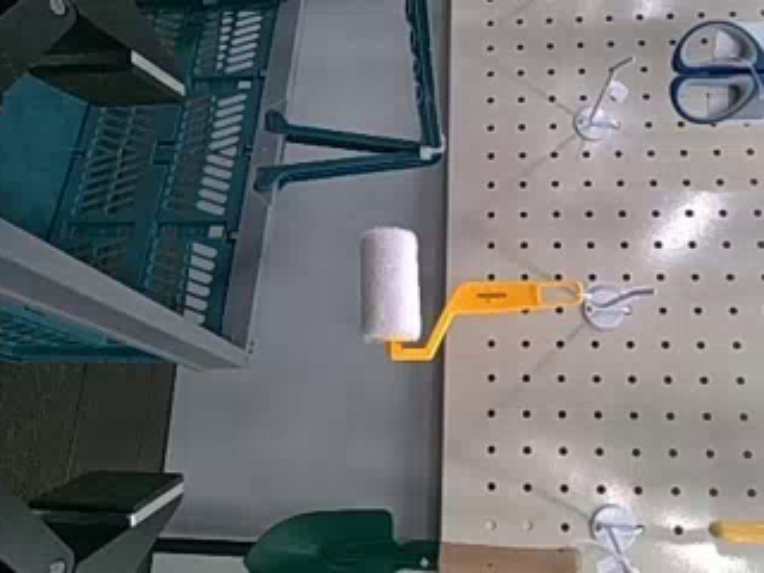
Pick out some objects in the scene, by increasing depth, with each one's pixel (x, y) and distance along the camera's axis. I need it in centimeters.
- yellow paint roller: [390, 266], 36.0 cm
- white pegboard hook: [614, 528], 40.0 cm
- white pegboard hook: [607, 306], 43.9 cm
- white pegboard hook: [590, 122], 47.6 cm

